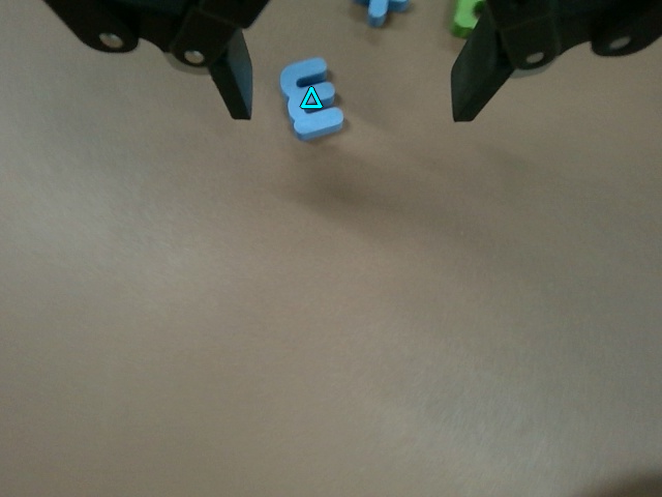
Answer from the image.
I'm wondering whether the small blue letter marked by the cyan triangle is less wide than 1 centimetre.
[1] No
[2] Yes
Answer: [1] No
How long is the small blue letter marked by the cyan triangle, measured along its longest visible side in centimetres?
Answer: 4 centimetres
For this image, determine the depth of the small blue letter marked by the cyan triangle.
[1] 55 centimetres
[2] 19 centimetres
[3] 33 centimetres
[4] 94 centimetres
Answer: [2] 19 centimetres
